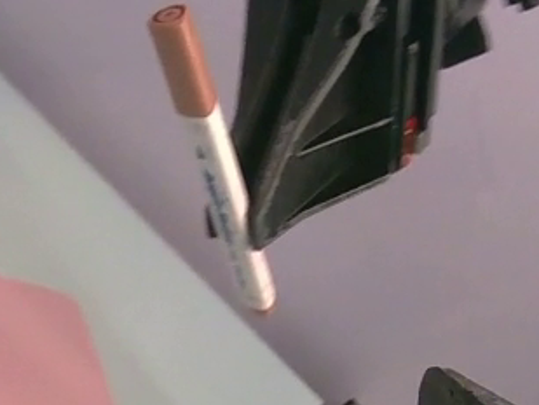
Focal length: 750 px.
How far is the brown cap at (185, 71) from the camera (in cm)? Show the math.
Actual size: about 3.0 cm
Opposite edges: (165, 9), (200, 115)
Size in pixels = sqrt((200 - 165)^2 + (115 - 9)^2) = 112 px
Distance = focal length * actual size / size in pixels = 750 * 3.0 / 112 = 20.1 cm
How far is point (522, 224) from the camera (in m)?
0.700
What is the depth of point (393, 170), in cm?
29.1
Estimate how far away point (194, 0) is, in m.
0.723
